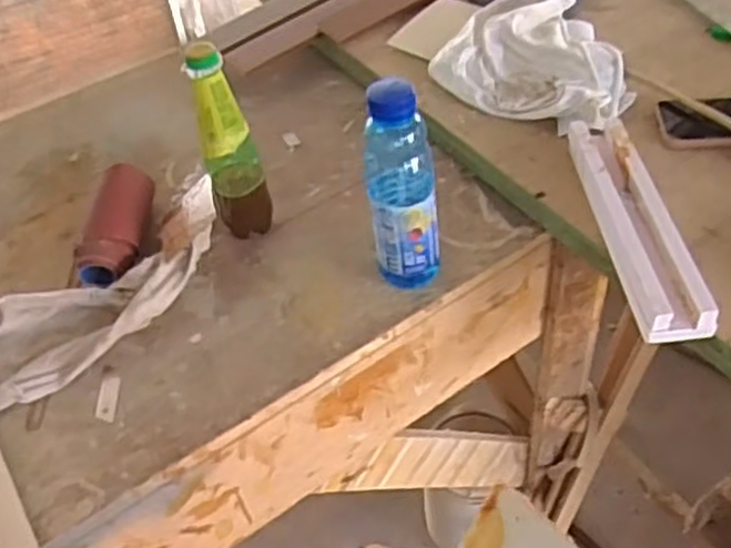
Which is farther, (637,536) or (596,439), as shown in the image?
(637,536)

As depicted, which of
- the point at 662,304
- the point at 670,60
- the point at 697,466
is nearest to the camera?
the point at 662,304

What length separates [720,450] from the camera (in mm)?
1535

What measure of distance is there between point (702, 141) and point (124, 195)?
62.3 cm

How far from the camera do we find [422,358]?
833mm

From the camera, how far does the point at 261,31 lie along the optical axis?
107.6 centimetres

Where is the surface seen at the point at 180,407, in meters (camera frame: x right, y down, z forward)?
(-0.167, 0.121, 0.733)

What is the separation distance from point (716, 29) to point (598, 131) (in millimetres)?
279

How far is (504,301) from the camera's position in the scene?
87.0 cm

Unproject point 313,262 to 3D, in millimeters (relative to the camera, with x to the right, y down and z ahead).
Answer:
(-54, -12, 837)

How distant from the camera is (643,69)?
38.13 inches

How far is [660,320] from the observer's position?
666 millimetres

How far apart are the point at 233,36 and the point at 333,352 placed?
532 mm

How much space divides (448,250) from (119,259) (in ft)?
1.100

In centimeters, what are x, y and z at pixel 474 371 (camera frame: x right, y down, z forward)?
(12.6, 11.2, 92.0)

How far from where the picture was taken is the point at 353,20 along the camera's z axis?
1.075m

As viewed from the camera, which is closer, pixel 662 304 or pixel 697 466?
pixel 662 304

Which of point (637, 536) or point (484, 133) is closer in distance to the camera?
point (484, 133)

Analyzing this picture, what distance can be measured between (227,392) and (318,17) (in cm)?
57.1

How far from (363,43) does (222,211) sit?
0.330 m

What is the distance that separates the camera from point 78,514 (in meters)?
0.668

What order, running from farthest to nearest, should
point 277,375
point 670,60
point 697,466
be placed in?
point 697,466 → point 670,60 → point 277,375

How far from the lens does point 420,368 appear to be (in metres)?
0.843
